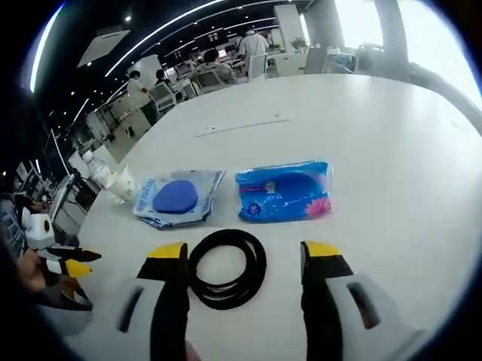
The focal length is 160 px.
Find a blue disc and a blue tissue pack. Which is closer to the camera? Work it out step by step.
Blue disc: pixel (177, 197), depth ≈ 27.7 cm
Blue tissue pack: pixel (285, 191), depth ≈ 21.8 cm
Depths: 21.8 < 27.7
Closer to the camera: blue tissue pack
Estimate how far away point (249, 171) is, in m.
0.22
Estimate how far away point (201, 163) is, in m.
0.36
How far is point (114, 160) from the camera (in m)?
1.50
